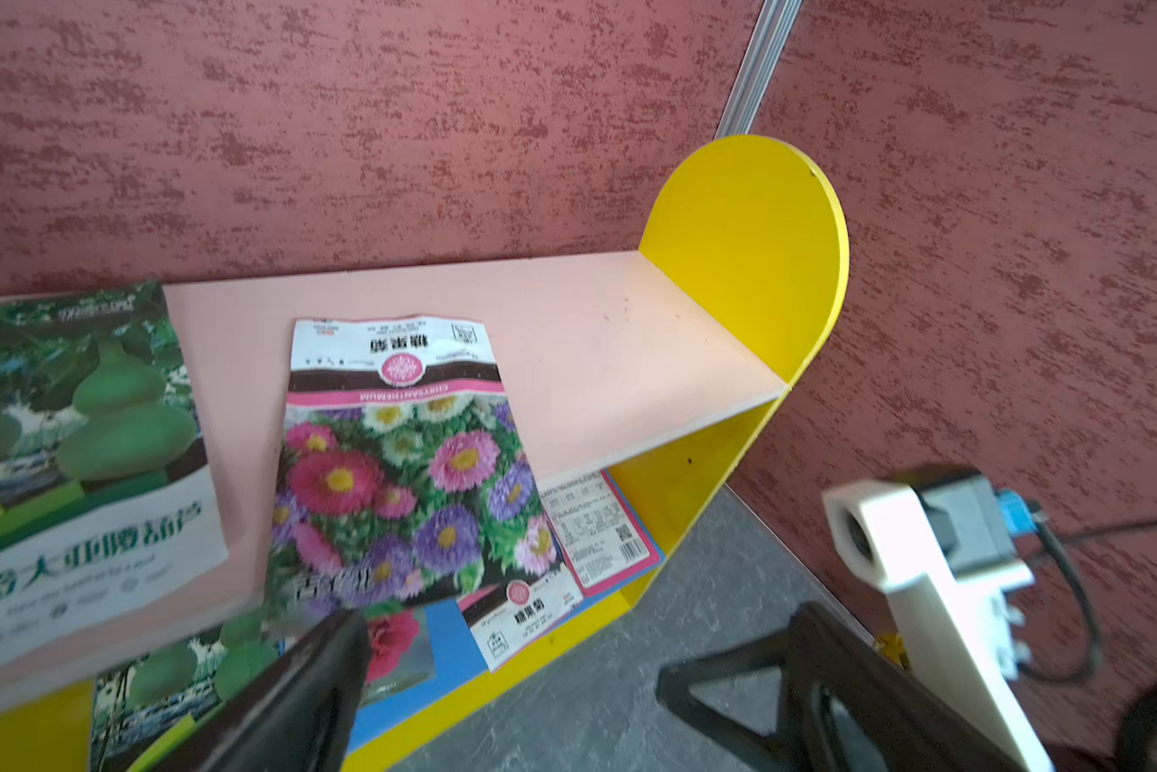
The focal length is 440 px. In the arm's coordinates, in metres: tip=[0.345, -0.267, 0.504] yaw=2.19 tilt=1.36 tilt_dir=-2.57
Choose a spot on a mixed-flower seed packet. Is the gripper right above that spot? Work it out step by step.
Mixed-flower seed packet: pixel (408, 520)
Going straight down, the gripper lands at: (517, 741)
Gap right in the image ≈ -0.056 m
Gap up in the image ≈ 0.070 m
Image right, in the arm's axes = (cos(yaw), sin(yaw)) = (cos(2.19), sin(2.19)) = (-0.580, 0.814)
Image up, in the arm's axes = (-sin(yaw), cos(yaw)) = (-0.814, -0.580)
Move = gap right × image right + gap up × image up = -0.056 × (-0.580, 0.814) + 0.070 × (-0.814, -0.580) = (-0.025, -0.086) m
Goal = tip + move = (0.345, -0.267) + (-0.025, -0.086) = (0.320, -0.353) m
Length of the move = √((-0.025)² + (-0.086)²) = 0.090 m
Lined up (within 0.02 m)? 0.090 ≥ 0.02, so no
